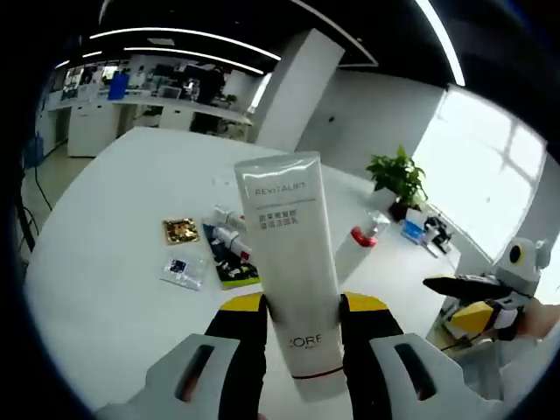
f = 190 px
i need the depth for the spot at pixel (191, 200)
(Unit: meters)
Measured from the camera, the spot at pixel (191, 200) is 0.367 m away.
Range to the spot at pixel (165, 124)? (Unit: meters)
From where the picture was taken, the spot at pixel (165, 124) is about 1.521 m away.
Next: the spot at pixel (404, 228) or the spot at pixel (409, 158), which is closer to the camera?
Comparing the spot at pixel (404, 228) and the spot at pixel (409, 158), the smaller distance from the camera belongs to the spot at pixel (404, 228).
